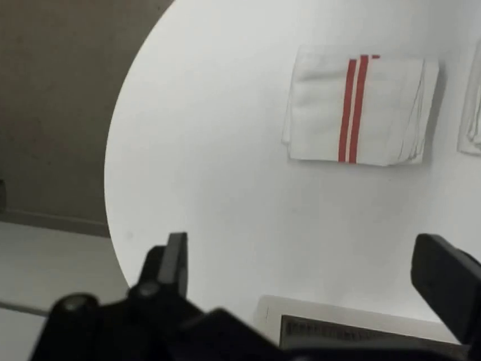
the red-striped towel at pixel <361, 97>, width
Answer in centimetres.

19

